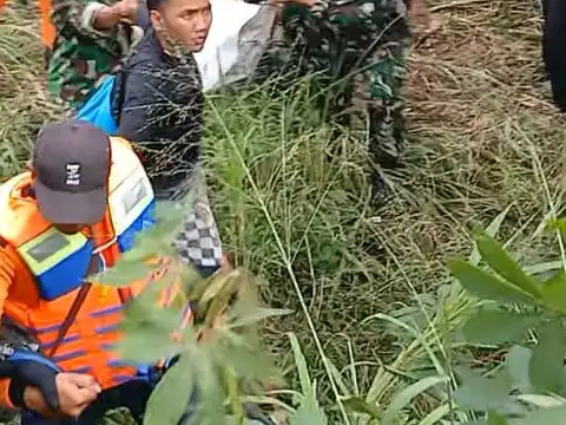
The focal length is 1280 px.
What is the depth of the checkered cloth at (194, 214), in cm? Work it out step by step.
Edge pixels: (184, 179), (209, 276)
Physical size ≈ 21.3 cm
Apparent size = √((209 − 184)² + (276 − 179)²) = 100 px
Distance from the camera = focal length × physical size ÷ apparent size = 1280 × 21.3 ÷ 100 = 272.6 cm
